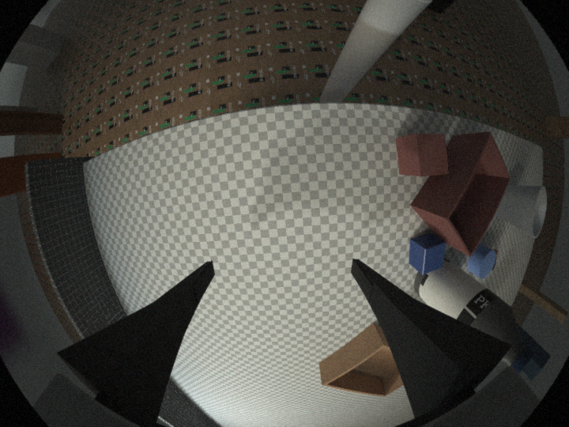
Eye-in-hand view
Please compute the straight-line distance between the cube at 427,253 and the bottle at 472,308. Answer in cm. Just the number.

8.4

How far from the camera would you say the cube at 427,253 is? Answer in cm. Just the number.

17.7

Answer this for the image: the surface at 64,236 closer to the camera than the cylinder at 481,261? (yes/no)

Yes.

